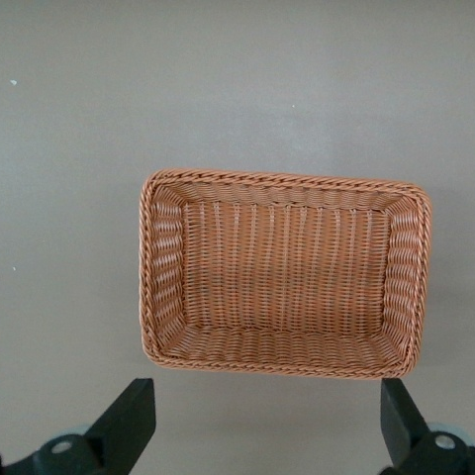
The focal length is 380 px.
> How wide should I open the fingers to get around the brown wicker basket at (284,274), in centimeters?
24.0 centimeters
